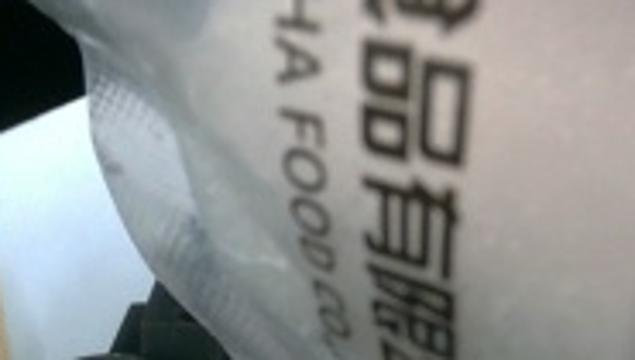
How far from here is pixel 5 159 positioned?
350 millimetres

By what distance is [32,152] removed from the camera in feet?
1.143

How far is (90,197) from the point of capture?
12.43 inches

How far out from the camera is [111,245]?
0.292m

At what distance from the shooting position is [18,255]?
30.1 centimetres

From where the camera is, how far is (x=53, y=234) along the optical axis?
30.5cm

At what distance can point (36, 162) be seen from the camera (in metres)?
0.344
